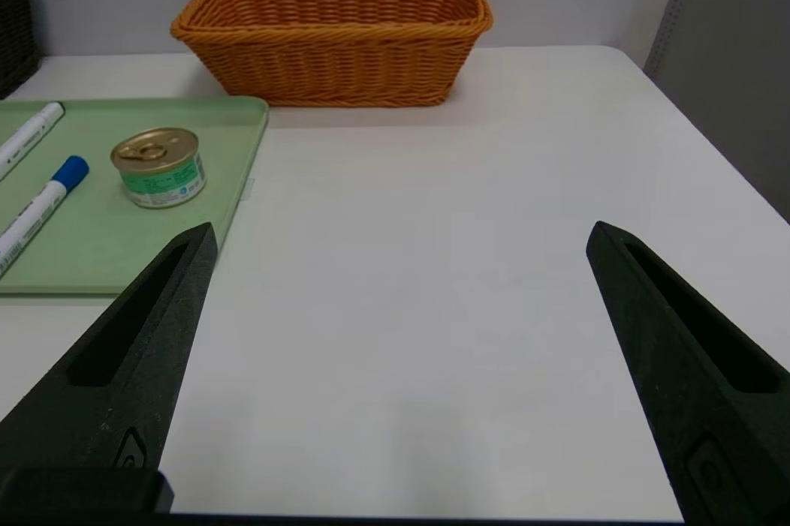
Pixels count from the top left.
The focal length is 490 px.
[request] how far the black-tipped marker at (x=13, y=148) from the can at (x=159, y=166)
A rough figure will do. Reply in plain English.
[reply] Roughly 18 cm.
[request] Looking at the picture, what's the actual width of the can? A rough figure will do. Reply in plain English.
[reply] Approximately 6 cm.
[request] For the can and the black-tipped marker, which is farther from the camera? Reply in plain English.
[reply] That would be the black-tipped marker.
